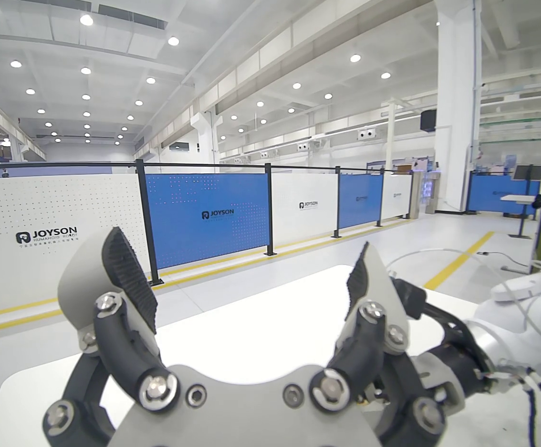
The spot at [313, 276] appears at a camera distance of 0.81 m.
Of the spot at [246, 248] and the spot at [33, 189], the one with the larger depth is the spot at [246, 248].
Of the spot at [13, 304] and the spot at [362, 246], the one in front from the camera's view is the spot at [13, 304].
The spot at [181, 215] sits 2.16 m from the camera.
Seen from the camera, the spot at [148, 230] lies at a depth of 1.99 m.
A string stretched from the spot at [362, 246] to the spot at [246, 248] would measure 1.70 m.
